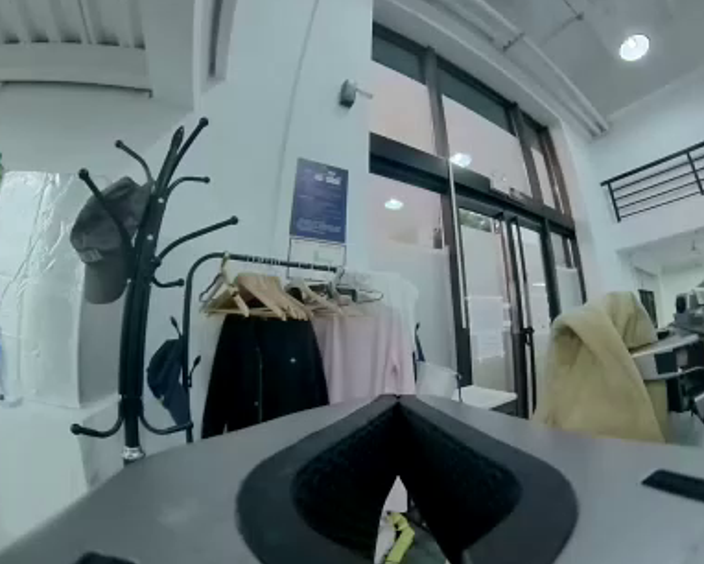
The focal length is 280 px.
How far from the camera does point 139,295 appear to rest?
54.8 cm

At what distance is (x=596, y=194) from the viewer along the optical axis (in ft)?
11.57

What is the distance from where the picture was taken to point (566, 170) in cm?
343.4

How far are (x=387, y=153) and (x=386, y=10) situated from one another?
2057mm

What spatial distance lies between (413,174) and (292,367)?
1.87 metres

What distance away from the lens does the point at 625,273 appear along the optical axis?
141.27 inches

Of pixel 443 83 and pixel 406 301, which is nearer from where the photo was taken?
pixel 406 301

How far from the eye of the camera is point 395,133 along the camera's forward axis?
7.419ft

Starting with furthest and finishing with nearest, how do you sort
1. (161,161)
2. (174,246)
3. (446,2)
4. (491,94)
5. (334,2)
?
(491,94), (446,2), (334,2), (161,161), (174,246)

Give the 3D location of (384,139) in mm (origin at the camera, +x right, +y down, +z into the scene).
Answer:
(238, -1140, 2043)

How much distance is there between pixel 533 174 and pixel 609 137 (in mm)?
2783

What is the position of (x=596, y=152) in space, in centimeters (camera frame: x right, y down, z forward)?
(466.8, -248.5, 382.6)

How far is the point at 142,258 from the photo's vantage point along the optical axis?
55.6 centimetres

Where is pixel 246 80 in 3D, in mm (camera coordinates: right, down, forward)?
(-673, -1192, 1410)

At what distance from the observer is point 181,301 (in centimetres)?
115.4

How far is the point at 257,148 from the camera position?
139.0 centimetres

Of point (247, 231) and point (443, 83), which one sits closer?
point (247, 231)

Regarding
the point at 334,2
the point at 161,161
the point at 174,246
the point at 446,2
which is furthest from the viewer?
the point at 446,2

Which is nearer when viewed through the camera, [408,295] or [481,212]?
[408,295]

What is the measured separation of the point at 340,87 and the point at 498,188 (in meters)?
1.89

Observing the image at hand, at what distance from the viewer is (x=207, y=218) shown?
1.25 metres

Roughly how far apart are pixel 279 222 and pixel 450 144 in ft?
6.91

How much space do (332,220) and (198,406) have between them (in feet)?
3.60
